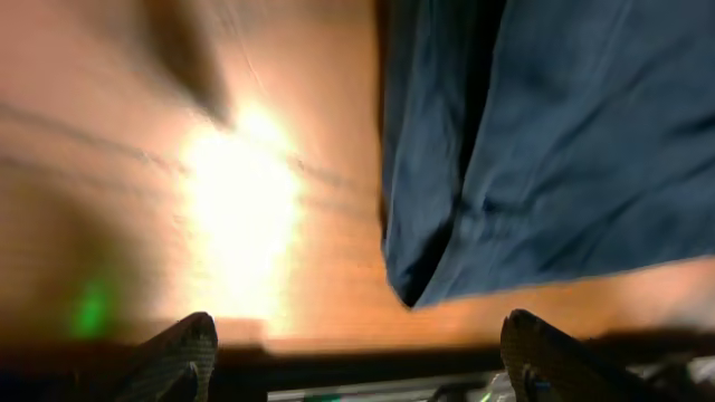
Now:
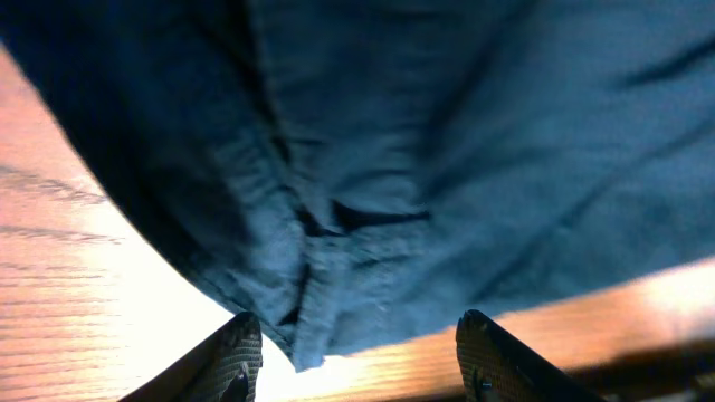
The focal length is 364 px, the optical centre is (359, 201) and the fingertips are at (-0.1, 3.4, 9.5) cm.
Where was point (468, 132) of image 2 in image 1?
[570, 155]
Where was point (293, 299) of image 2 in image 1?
[420, 255]
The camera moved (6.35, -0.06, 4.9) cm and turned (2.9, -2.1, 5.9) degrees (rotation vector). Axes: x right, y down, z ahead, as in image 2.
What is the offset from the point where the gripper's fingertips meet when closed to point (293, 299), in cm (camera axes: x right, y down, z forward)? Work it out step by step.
In image 1: (420, 255)
Lens distortion: small
With the camera's turn undone = (420, 255) rotated by (-2.9, 2.1, -5.9) degrees = (441, 267)
Shift in x = 441 - 293 = 148 px
Pixels from centre = 441 - 359 = 82 px
Depth = (focal length * move right - pixels from centre * move ahead) / shift = (364 * 6.35 - 82 * 4.9) / 148 = (2311.4 - 401.8) / 148 = 1909.6 / 148 = 12.9 cm
Right of the camera = (x - centre x) * depth / focal length = (293 - 359) * 12.9 / 364 = -2.3 cm
Down from the camera = (y - centre y) * depth / focal length = (299 - 201) * 12.9 / 364 = 3.5 cm
Offset = (right, down, depth) - fingertips = (-2.3, 3.5, 12.9) - (-0.1, 3.4, 9.5) = (-2.2, 0.1, 3.4) cm
Between the fingers? no
